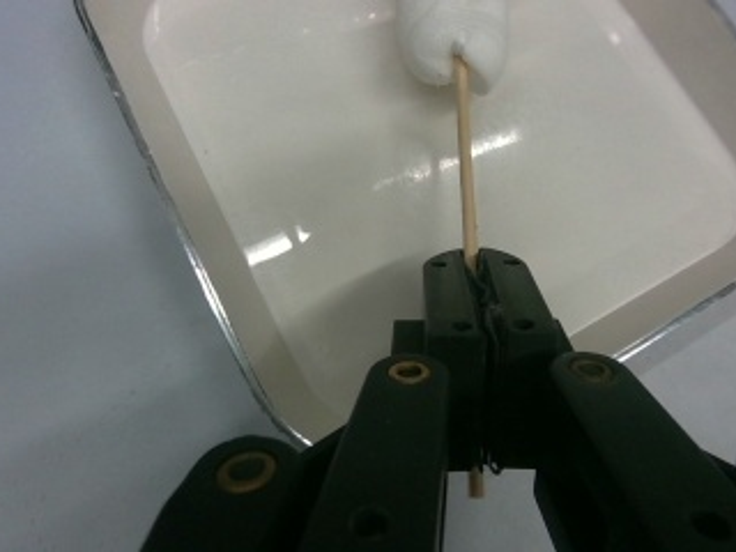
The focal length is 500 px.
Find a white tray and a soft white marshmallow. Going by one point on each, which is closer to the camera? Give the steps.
White tray: pixel (647, 159), depth ≈ 14.2 cm
Soft white marshmallow: pixel (445, 28), depth ≈ 10.9 cm
Depths: 10.9 < 14.2
Closer to the camera: soft white marshmallow
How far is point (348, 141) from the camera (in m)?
0.132
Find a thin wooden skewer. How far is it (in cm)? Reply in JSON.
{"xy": [468, 203], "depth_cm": 10.3}
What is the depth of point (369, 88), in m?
0.137
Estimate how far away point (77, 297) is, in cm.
11.3
